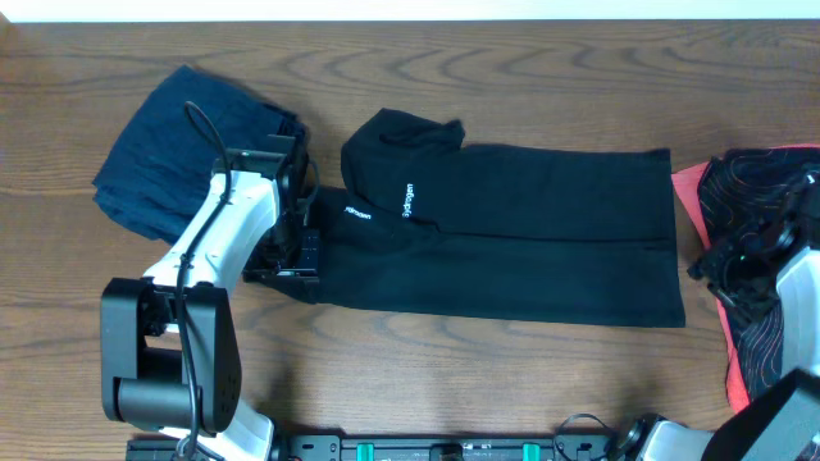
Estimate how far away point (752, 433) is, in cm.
43.6
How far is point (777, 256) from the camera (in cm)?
60.0
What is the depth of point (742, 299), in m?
0.728
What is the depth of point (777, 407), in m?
0.422
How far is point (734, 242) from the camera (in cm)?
75.1
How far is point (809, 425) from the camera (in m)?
0.415
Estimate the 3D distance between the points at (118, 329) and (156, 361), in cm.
4.2
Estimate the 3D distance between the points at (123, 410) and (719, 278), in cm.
68.5
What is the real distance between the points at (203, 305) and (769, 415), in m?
0.427
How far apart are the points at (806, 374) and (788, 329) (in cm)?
11.1
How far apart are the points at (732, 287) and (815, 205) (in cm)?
13.8
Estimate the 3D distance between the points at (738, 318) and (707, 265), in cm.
8.0
